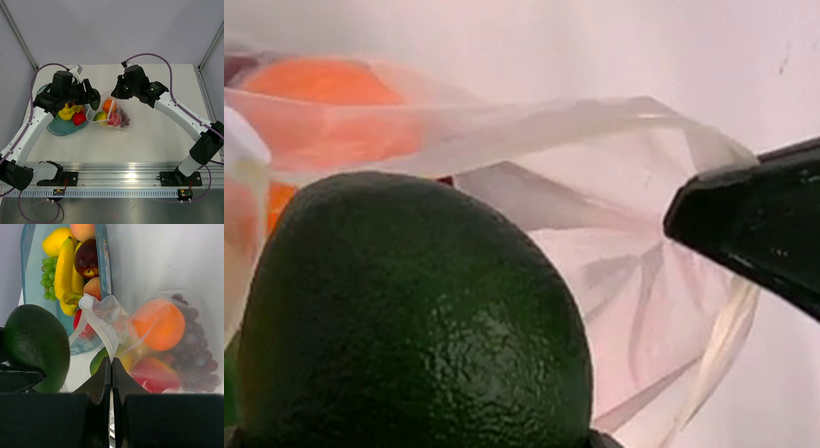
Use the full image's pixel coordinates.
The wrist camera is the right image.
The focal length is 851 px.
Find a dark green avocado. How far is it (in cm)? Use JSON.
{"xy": [413, 401], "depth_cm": 11.6}
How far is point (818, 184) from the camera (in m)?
0.17
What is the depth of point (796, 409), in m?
0.60
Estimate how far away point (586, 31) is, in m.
0.49
